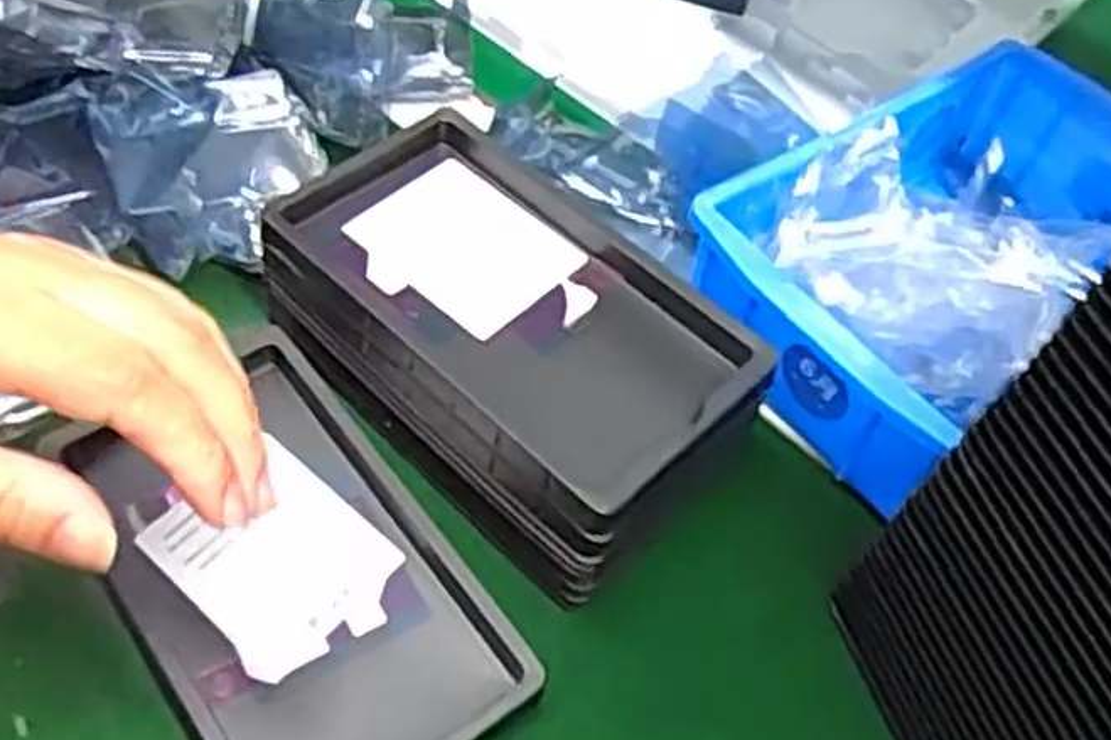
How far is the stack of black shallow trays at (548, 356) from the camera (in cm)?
39.3
